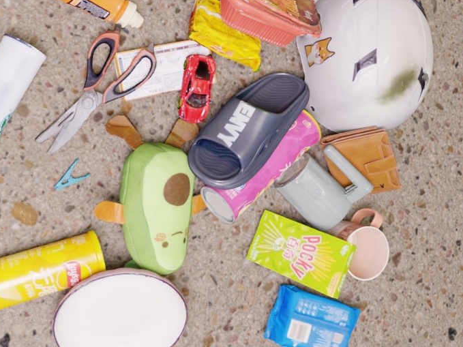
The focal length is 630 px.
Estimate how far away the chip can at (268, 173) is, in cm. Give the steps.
Opposite edges: (209, 209), (319, 125)
Actual size across the view: about 21.5 cm
Apparent size = sqrt((319 - 209)^2 + (209 - 125)^2) = 138 px
Distance from the camera = focal length * actual size / apparent size = 630 * 21.5 / 138 = 98.2 cm
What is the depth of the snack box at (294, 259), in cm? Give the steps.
Opposite edges: (253, 236), (347, 273)
Actual size across the view: about 15.7 cm
Apparent size = sqrt((347 - 253)^2 + (273 - 236)^2) = 101 px
Distance from the camera = focal length * actual size / apparent size = 630 * 15.7 / 101 = 97.9 cm
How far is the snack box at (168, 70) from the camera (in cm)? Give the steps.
Opposite edges: (116, 70), (210, 51)
Actual size across the view: about 15.0 cm
Apparent size = sqrt((210 - 116)^2 + (70 - 51)^2) = 96 px
Distance from the camera = focal length * actual size / apparent size = 630 * 15.0 / 96 = 98.4 cm
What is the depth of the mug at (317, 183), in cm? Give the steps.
Opposite edges: (289, 167), (342, 220)
Actual size across the view: about 12.0 cm
Apparent size = sqrt((342 - 289)^2 + (220 - 167)^2) = 75 px
Distance from the camera = focal length * actual size / apparent size = 630 * 12.0 / 75 = 100.8 cm
